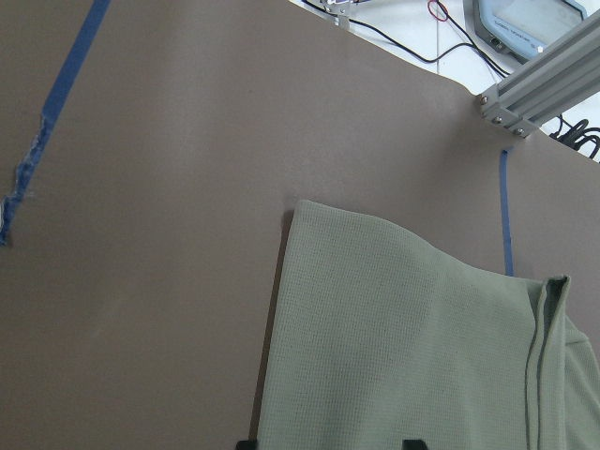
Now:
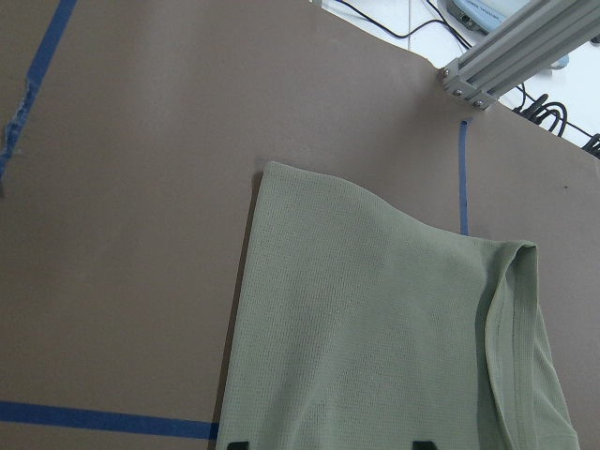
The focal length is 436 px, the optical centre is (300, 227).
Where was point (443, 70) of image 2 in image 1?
[481, 97]
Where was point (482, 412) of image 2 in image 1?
out of view
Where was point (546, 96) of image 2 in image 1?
[585, 121]
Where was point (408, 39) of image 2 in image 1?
[437, 64]
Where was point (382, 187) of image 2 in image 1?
[421, 225]
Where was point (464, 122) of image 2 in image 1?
[504, 151]
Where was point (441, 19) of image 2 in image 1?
[470, 42]
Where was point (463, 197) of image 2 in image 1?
[507, 233]
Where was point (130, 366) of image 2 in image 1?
[148, 439]
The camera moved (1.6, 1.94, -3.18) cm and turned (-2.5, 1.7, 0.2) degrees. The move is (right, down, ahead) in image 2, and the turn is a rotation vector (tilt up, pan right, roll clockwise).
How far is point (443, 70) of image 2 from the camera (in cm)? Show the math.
Same point in image 1: (481, 97)
Lens distortion: small
Corrected for the turn = (481, 97) rotated by (2.5, -1.7, -0.2) degrees = (468, 77)
Disparity in x = 468 − 443 = 25 px
Pixels from centre = 468 − 300 = 168 px
Depth = (focal length × move right − pixels from centre × move ahead) / disparity = (436 × 1.6 − 168 × (-3.18)) / 25 = (697.6 − (-534.24)) / 25 = 1231.84 / 25 = 49.3 cm
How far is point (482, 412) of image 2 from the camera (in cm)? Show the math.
Same point in image 1: out of view, so can't triangulate
Depth ≈ 38.9 cm
